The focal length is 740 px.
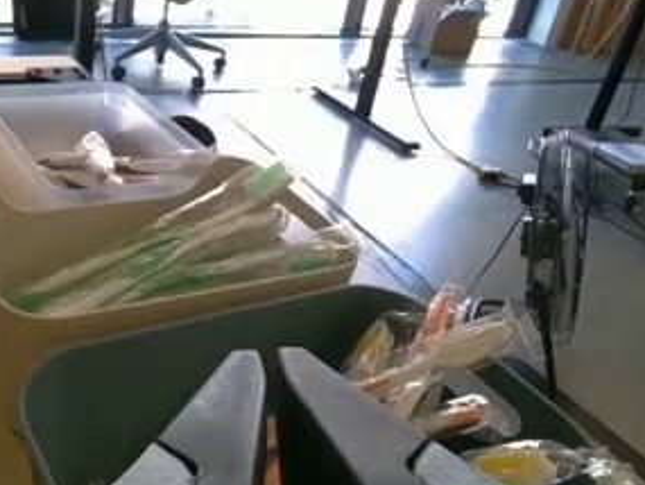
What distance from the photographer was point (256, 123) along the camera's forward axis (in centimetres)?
311.0

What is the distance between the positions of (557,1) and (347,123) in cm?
264.1

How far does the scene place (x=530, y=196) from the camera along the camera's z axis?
189.9 centimetres

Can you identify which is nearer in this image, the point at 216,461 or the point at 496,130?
the point at 216,461

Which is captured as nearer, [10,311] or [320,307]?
[10,311]

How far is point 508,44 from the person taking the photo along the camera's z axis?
17.738ft

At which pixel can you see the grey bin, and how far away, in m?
(93,393), 0.291 m

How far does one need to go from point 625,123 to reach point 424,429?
3764 millimetres

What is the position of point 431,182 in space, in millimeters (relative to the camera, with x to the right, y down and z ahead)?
(402, -231, 2933)

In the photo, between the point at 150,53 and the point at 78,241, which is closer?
the point at 78,241

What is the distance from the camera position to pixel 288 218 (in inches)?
17.13

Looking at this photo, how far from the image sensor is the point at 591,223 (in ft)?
9.550

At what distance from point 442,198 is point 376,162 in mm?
324

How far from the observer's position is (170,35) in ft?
11.187

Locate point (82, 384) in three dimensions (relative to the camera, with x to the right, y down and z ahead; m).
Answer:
(-0.097, 0.057, 0.285)

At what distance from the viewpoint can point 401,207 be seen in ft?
8.751

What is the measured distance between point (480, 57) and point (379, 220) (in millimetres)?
2674

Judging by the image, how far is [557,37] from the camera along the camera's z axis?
534.4 centimetres
